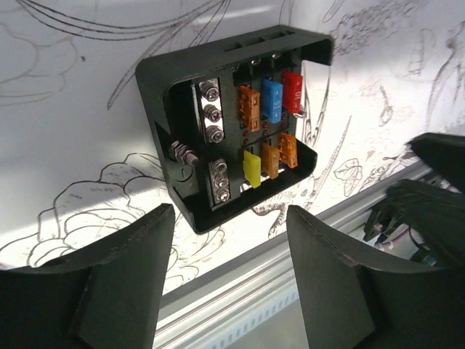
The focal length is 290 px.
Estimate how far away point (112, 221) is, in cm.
15.6
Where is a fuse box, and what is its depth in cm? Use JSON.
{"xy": [221, 98], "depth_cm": 12.3}
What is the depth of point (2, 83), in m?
0.099
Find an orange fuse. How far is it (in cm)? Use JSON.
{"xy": [249, 101], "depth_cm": 12.6}
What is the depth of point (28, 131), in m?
0.111
